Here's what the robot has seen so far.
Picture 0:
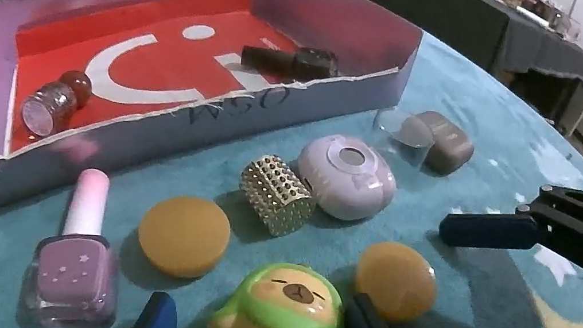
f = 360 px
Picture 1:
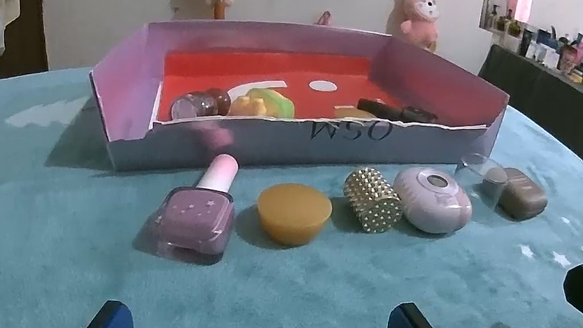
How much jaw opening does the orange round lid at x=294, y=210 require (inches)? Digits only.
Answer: 1.4
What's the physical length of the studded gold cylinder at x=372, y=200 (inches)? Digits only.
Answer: 1.5
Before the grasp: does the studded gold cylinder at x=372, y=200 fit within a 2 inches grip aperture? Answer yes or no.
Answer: Yes
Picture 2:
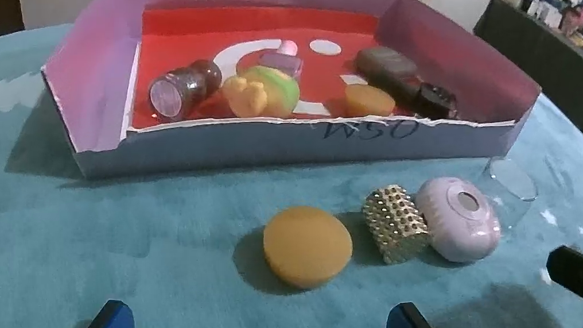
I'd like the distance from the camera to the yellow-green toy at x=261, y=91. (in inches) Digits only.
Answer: 7.6
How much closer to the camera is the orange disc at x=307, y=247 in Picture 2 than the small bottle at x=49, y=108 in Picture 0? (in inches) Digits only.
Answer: 1.3
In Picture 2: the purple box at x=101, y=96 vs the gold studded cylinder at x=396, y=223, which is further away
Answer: purple box
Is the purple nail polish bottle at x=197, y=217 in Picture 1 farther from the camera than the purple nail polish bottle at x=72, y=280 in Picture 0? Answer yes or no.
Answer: Yes
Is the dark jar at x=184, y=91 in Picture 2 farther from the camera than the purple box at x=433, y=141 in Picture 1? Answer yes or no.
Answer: No
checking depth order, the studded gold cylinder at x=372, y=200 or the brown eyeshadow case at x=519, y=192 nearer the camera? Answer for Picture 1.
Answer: studded gold cylinder
